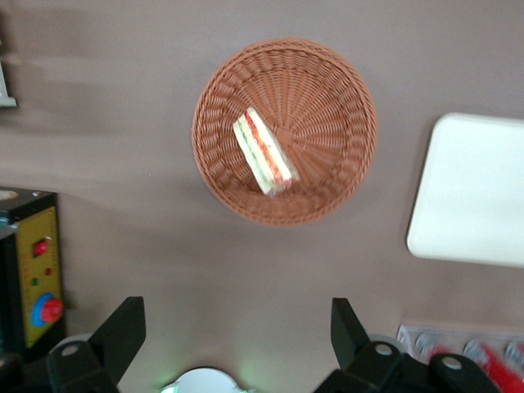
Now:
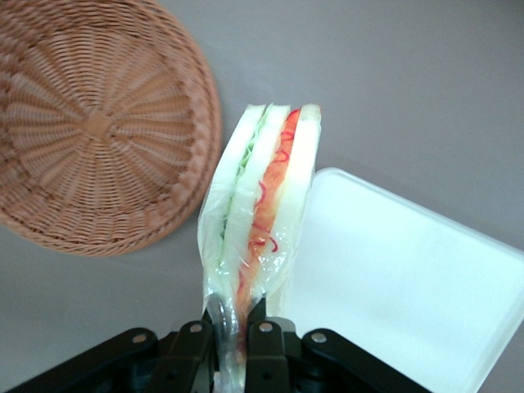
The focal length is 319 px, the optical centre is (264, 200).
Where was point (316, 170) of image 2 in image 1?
[435, 120]
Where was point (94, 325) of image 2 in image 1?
[302, 274]
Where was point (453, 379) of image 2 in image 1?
out of view
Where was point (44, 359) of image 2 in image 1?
[274, 305]
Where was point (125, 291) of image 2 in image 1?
[318, 246]
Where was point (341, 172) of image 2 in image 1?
[456, 116]
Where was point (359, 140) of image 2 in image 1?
[464, 87]
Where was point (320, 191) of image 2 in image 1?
[442, 134]
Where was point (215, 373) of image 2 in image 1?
moved
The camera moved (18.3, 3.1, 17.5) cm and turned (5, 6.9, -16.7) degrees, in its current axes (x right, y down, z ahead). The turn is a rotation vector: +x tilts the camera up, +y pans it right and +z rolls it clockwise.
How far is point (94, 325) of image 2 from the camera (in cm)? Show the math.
In image 1: (302, 274)
Lens distortion: small
Corrected for the turn = (302, 274) rotated by (-5, -6.9, 16.7) degrees = (237, 306)
Parallax in x = 237 − 94 = 143 px
Pixels from centre = 237 − 264 = -27 px
Depth = (focal length × move right − pixels from centre × move ahead) / parallax = (319 × 18.3 − (-27) × 17.5) / 143 = (5837.7 − (-472.5)) / 143 = 6310.2 / 143 = 44.1 cm
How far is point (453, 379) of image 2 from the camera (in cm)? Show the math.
In image 1: out of view, so can't triangulate
Depth ≈ 48.4 cm
